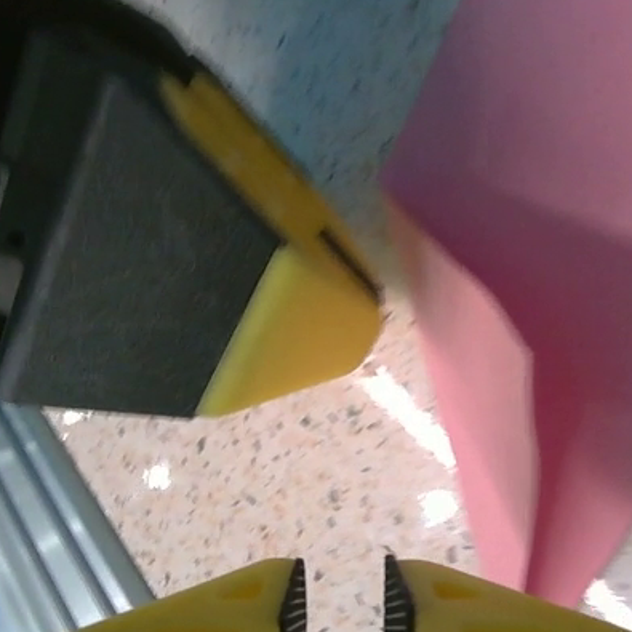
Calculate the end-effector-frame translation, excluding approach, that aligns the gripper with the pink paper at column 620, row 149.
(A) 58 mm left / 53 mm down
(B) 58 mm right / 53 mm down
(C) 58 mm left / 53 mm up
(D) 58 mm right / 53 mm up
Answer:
D
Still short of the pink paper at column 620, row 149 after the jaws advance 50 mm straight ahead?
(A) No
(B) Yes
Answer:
B
